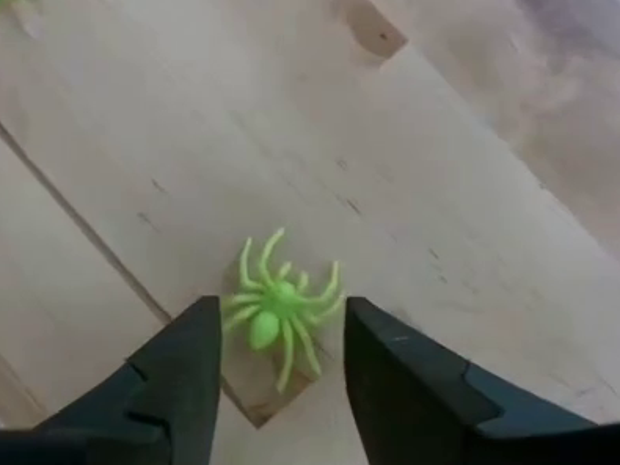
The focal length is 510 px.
pixel [129, 118] camera depth = 0.116 m
pixel [49, 234] observed depth = 0.112 m
pixel [423, 442] distance to camera = 0.072 m
depth reading for pixel [228, 292] = 0.116 m
